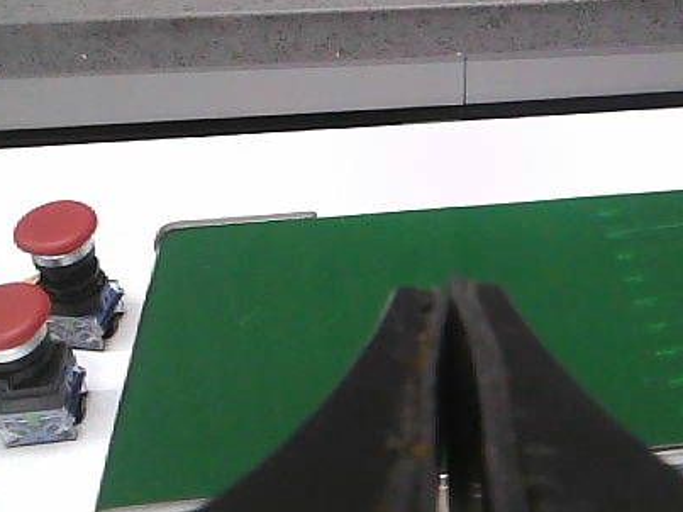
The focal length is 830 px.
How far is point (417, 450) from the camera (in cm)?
7.2
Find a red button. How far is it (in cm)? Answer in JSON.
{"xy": [58, 228], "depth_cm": 40.8}
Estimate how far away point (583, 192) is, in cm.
54.9
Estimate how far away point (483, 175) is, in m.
0.565
